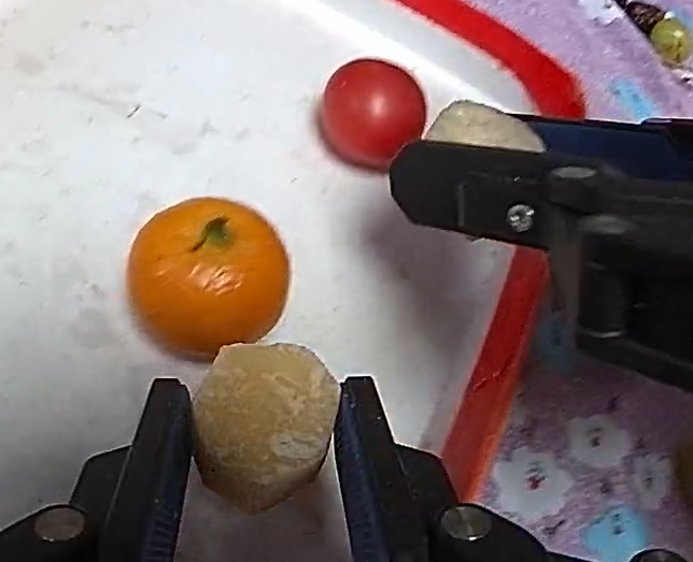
1. what is distance of the red tomato located at x=371, y=112 to the camera
[inches] Round it.
Somewhere near 7 inches.
2. what is distance of the round orange mandarin located at x=208, y=289 to the camera
[inches] Round it.
Somewhere near 5 inches.
3. what is distance of the pale yellowish cut fruit chunk located at x=264, y=437 to the camera
[inches] Round it.
Somewhere near 4 inches.
4. what is distance of the point at x=580, y=211 to the camera
[inches] Round it.
Somewhere near 4 inches.
